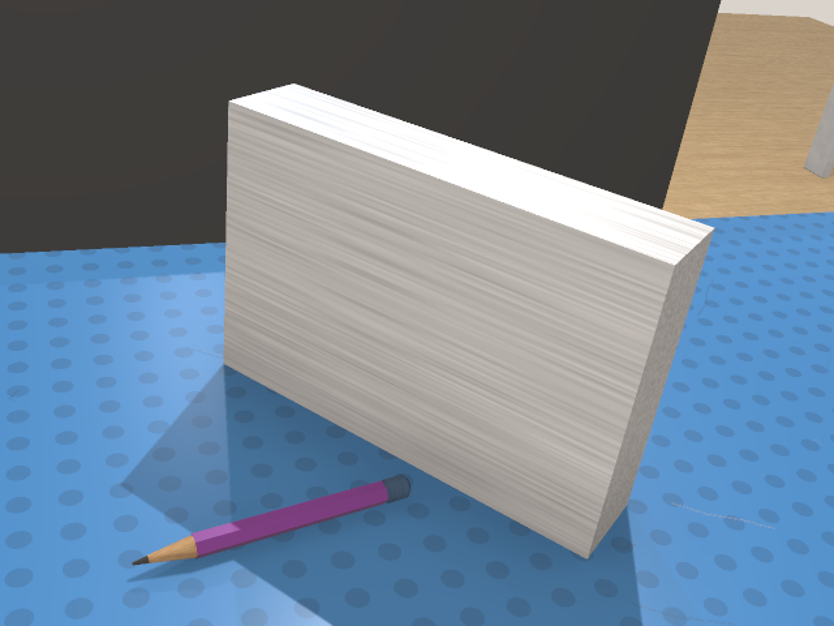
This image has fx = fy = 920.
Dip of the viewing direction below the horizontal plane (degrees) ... 30
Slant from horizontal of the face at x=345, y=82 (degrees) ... 90
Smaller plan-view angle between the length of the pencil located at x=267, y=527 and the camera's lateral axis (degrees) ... 30
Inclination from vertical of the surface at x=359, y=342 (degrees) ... 0
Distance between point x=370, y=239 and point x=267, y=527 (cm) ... 9.2
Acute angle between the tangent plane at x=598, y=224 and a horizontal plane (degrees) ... 0
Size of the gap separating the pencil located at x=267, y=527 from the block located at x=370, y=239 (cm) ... 1.2
